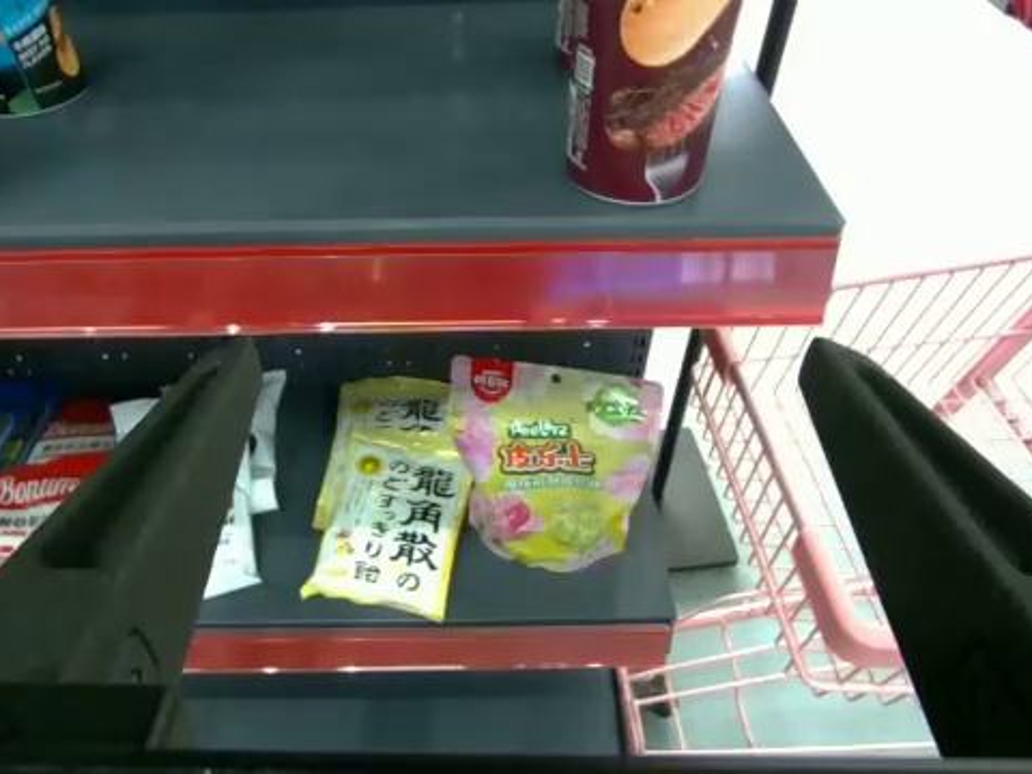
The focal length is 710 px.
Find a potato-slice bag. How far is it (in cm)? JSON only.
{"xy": [553, 426], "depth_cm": 56.8}
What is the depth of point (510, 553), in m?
0.657
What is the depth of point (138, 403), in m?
0.705
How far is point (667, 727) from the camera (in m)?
0.979
